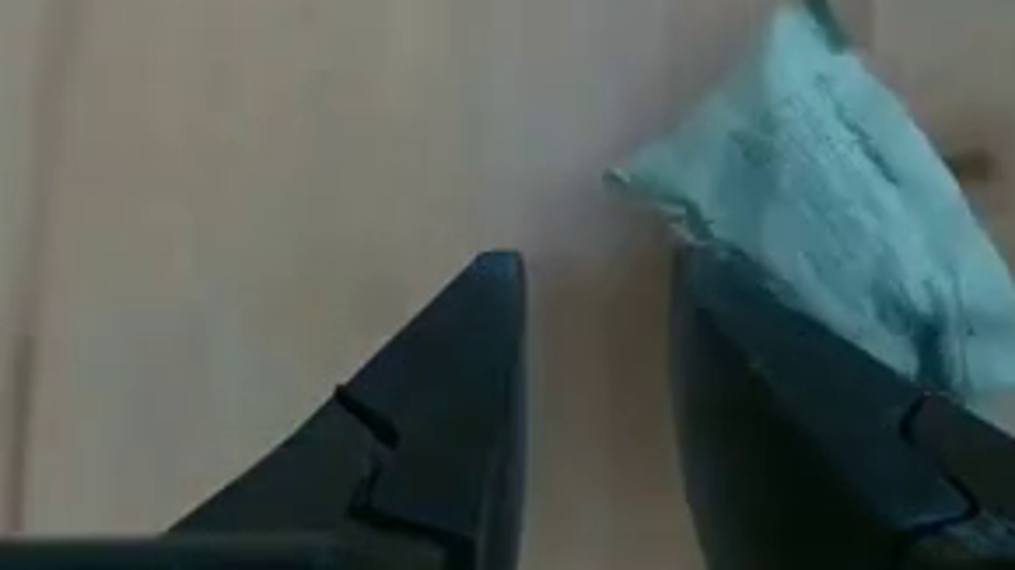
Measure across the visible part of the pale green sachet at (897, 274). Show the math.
Real span ~ 3.8 cm
Opposite edges: (717, 91), (1011, 391)
Span in pixels = sqrt((1011 - 717)**2 + (391 - 91)**2) = 420 px
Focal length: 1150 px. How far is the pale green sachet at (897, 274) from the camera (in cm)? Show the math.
Depth = focal length * real span / span in pixels = 1150 * 3.8 / 420 = 10.4 cm
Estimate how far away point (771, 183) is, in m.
0.108
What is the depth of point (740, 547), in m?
0.084
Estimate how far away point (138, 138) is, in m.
0.130
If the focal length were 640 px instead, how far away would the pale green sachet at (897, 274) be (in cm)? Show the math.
Depth = focal length * real span / span in pixels = 640 * 3.8 / 420 = 5.8 cm
